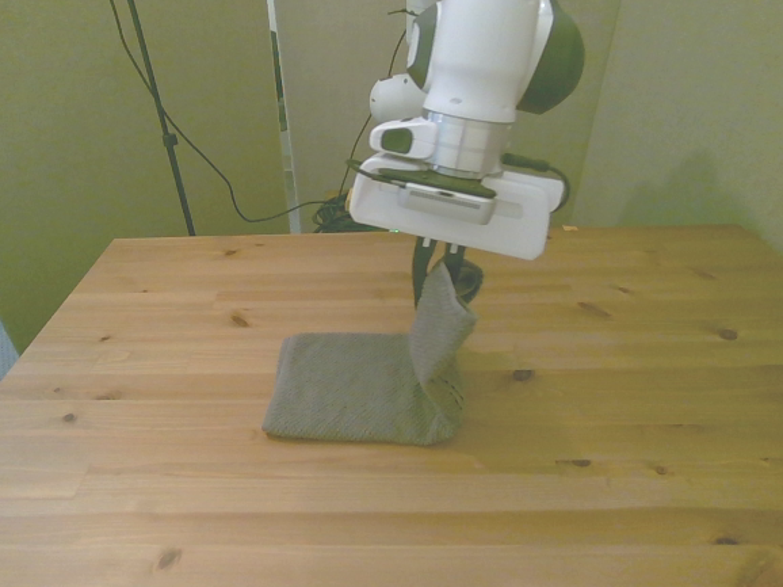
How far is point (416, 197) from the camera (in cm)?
53.9
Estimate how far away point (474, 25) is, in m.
0.447
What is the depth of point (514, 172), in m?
0.518
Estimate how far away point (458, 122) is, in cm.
47.7
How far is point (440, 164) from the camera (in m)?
0.497
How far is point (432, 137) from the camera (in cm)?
49.2
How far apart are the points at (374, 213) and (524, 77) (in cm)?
18.9
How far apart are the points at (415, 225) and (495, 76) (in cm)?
16.1
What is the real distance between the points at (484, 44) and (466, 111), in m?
0.056
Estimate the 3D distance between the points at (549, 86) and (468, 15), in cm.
14.3
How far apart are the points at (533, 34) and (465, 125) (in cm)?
9.1
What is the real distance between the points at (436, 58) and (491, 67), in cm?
5.6
